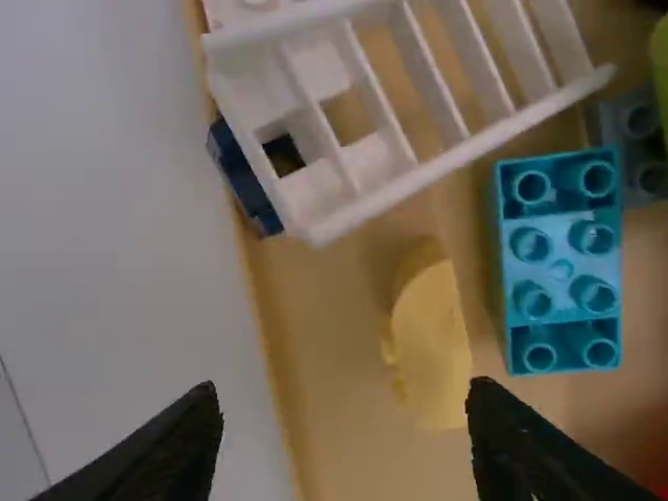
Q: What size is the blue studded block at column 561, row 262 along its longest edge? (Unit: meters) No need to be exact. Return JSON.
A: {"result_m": 0.07}
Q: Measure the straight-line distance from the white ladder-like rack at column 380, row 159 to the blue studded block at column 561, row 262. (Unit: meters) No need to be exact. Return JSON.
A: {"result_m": 0.07}
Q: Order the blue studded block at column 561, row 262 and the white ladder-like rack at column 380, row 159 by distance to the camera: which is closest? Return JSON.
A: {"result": "white ladder-like rack"}
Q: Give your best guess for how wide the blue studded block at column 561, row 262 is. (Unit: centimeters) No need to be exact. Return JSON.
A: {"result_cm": 3}
